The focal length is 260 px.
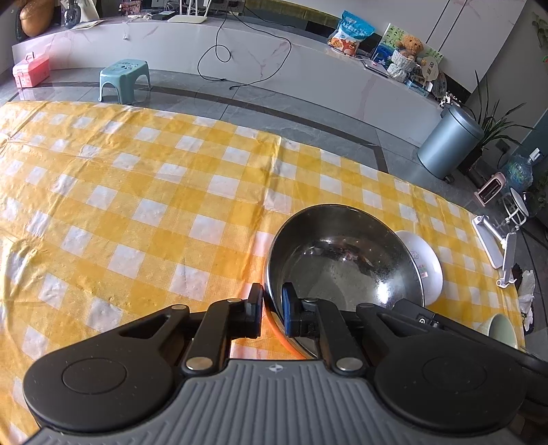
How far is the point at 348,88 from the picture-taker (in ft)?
3.63

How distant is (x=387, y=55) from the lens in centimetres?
106.6

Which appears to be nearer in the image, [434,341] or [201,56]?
[434,341]

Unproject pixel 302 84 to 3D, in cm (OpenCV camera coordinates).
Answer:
(13.8, -72.0, 112.3)

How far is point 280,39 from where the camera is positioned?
946 mm

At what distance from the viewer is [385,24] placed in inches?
37.05

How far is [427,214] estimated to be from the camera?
33.7cm

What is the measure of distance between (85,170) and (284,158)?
9.61 inches

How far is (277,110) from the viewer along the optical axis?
109.2cm

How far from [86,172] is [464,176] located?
73.59 inches

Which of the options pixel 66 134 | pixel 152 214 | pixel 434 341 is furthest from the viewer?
pixel 66 134

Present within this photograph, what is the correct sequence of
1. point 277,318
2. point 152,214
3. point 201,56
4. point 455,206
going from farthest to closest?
point 201,56 → point 455,206 → point 152,214 → point 277,318

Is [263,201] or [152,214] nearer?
[152,214]

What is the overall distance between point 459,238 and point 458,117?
103.7 cm

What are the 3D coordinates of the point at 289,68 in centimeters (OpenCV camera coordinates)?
(7.1, -77.6, 106.2)

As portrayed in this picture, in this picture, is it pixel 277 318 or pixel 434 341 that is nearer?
pixel 434 341

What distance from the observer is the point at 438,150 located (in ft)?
3.61

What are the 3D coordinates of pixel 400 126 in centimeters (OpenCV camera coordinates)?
(69.9, -57.2, 122.3)

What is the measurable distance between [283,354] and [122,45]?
5.114 ft

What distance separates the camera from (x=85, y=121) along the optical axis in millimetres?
269

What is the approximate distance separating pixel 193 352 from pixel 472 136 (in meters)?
1.42

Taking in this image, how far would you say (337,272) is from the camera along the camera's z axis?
18.9 centimetres

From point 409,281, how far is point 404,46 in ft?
4.64
